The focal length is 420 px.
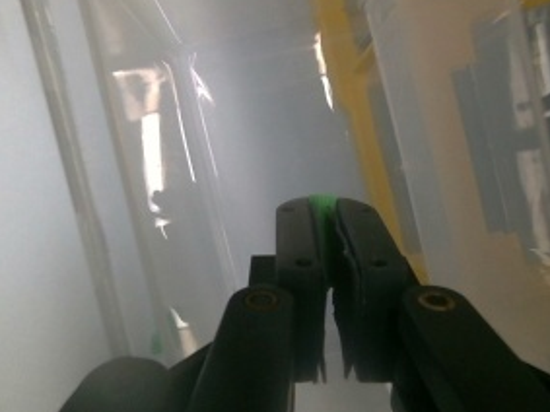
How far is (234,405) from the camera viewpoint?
0.166ft

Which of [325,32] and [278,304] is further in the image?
[325,32]

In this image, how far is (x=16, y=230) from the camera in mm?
256

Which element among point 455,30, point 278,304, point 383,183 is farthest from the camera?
point 383,183

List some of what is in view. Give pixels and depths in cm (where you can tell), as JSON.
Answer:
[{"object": "clear drawer", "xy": [195, 170]}, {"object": "yellow organizer", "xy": [341, 63], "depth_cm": 25.3}]

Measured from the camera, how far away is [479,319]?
65 millimetres

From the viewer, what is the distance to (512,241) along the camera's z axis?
14.1cm

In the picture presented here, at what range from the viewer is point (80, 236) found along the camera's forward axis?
0.258 m

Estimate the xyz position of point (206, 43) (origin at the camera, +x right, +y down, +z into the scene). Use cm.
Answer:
(-4.1, -10.0, 26.0)

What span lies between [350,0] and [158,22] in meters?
0.116

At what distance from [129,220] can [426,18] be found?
0.646 feet

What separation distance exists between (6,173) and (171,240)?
105mm

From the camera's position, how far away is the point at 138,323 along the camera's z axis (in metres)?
0.261

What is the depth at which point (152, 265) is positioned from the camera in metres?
0.261

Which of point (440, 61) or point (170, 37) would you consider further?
point (170, 37)

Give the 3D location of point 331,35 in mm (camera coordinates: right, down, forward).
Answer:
(34, -102, 253)

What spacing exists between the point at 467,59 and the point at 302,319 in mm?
112

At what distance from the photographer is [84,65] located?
0.256m
